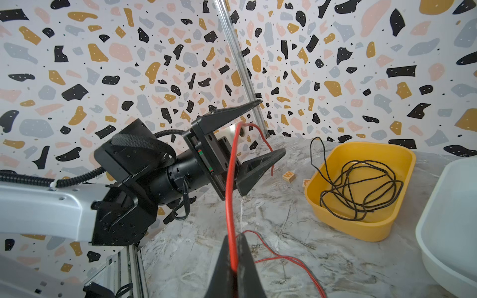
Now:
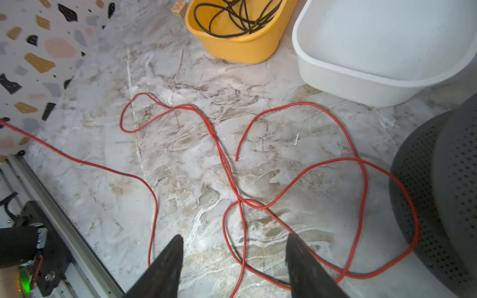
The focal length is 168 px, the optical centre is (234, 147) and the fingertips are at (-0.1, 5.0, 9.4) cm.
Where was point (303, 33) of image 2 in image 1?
[424, 235]
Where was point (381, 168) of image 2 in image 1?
out of view
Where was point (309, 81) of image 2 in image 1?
[443, 284]
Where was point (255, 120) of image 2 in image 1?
out of view
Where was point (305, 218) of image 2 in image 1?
out of view
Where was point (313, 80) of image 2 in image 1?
[447, 285]
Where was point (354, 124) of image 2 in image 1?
out of view
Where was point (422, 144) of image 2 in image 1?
out of view
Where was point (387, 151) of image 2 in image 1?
out of view
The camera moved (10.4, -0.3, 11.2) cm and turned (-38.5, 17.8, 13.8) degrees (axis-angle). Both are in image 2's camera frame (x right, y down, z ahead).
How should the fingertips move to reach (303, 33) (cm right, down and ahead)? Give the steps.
In image 1: (424, 235)
Lens distortion: small, but non-square pixels can throw off triangulation
Depth by eye ≈ 22.0 cm
Right of the camera ≈ 9.0 cm
Down from the camera ≈ -14.0 cm
Offset = (right, down, depth) - fingertips = (9.0, -14.0, 22.0) - (-0.1, 5.0, 9.4) = (9.1, -19.0, 12.6) cm
Between the fingers? no
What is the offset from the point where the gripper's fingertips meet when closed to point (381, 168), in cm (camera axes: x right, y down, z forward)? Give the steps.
In image 1: out of view, so can't triangulate
Depth by eye ≈ 19.6 cm
Right of the camera ≈ 17.2 cm
Down from the camera ≈ 2.3 cm
Offset = (right, down, depth) - fingertips = (17.2, 2.3, 19.6) - (-0.1, 5.0, 9.4) = (17.3, -2.7, 10.2) cm
Between the fingers? no
